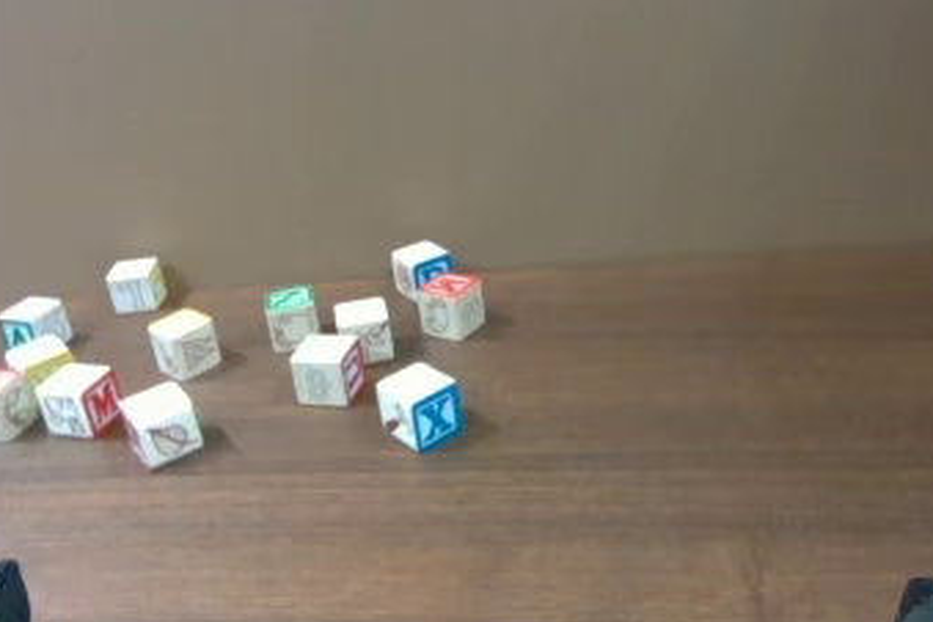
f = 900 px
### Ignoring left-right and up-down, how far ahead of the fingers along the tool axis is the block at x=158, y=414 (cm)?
31.6

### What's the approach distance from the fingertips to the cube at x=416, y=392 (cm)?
31.5

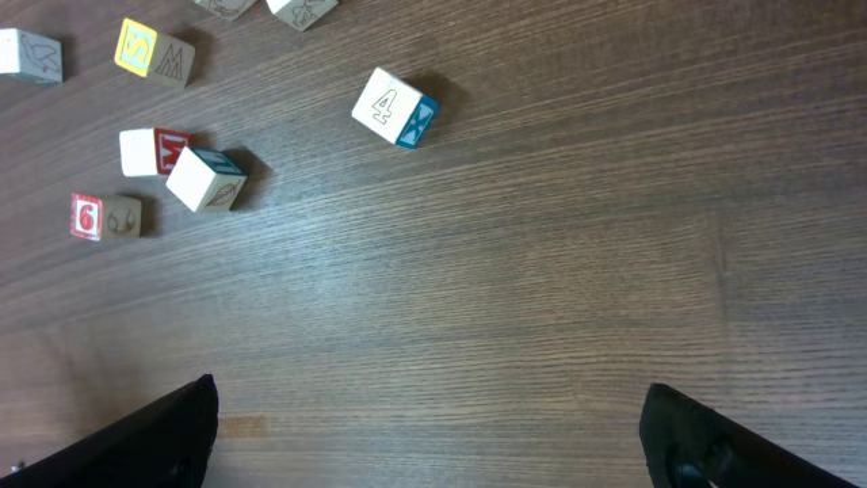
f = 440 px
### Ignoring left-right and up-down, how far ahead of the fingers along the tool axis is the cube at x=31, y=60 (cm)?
27.1

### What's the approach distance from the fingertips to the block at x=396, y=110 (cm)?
16.5

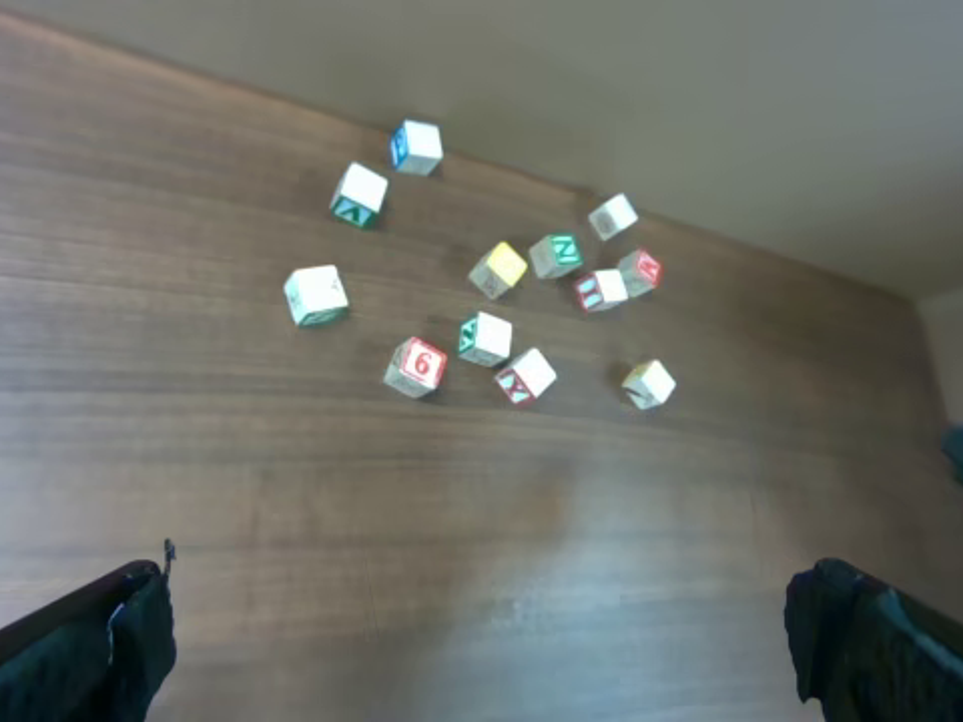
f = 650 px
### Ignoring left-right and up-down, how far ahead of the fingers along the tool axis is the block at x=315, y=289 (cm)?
34.1

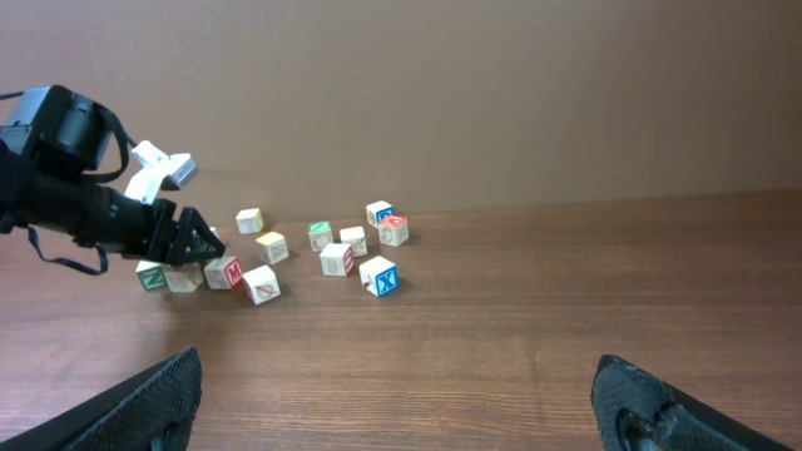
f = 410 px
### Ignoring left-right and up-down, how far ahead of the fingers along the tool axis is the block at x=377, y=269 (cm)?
31.4

